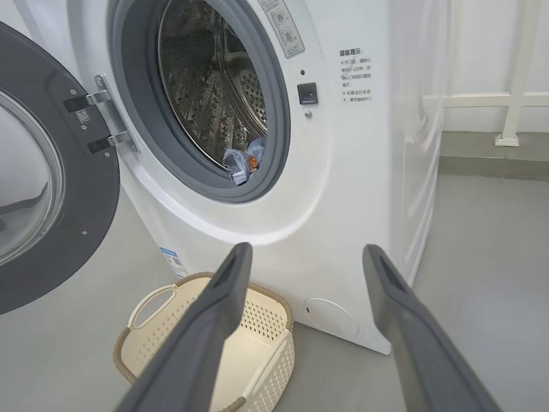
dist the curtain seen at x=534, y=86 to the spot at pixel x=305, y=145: 899 mm
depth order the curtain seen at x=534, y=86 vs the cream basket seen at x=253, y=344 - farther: the curtain
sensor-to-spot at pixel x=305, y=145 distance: 334 mm
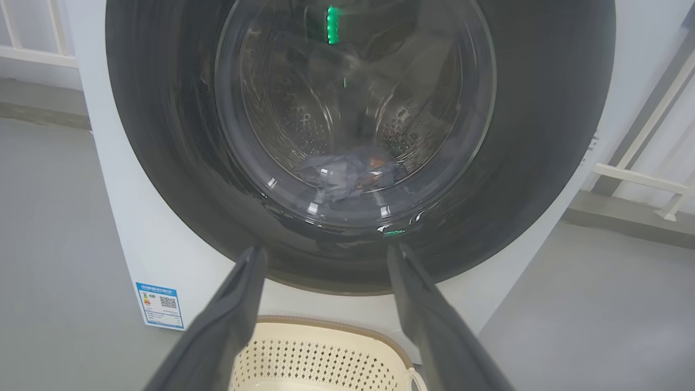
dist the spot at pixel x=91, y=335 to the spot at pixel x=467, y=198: 638 mm
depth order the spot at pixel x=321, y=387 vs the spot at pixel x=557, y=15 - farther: the spot at pixel x=321, y=387
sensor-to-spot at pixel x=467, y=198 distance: 366 mm
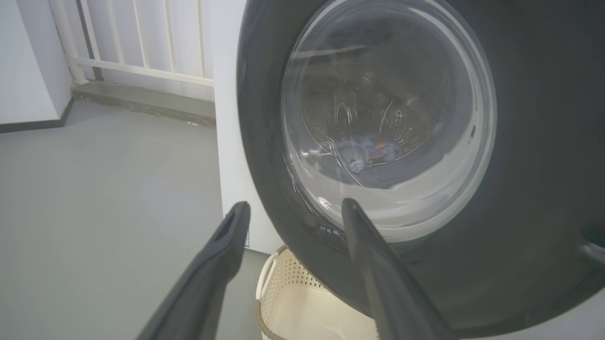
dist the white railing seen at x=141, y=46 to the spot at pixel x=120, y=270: 1101 mm
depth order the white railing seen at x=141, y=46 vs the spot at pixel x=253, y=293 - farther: the white railing seen at x=141, y=46
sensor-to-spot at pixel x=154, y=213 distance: 715 mm
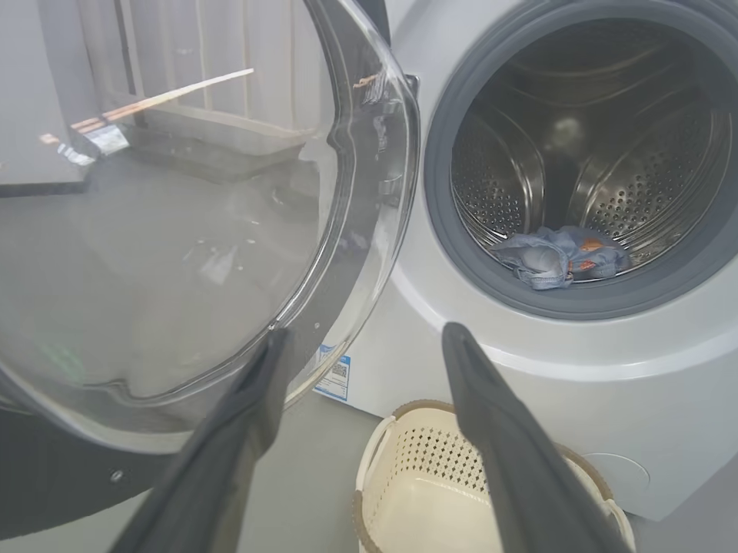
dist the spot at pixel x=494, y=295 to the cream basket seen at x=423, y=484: 312 mm
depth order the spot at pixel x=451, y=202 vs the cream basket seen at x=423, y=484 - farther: the cream basket seen at x=423, y=484
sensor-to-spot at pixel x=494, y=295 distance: 463 mm
